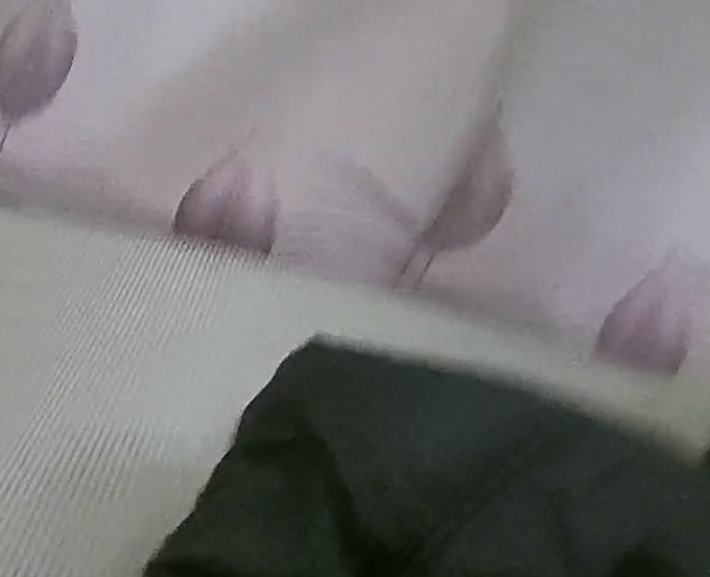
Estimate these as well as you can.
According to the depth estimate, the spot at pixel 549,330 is 424 mm from the camera.
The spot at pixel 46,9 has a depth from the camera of 371 mm.
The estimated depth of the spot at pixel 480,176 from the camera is 373 mm.
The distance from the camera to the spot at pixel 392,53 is 370 mm.
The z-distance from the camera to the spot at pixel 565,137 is 358 mm.
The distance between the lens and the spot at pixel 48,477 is 278 mm.
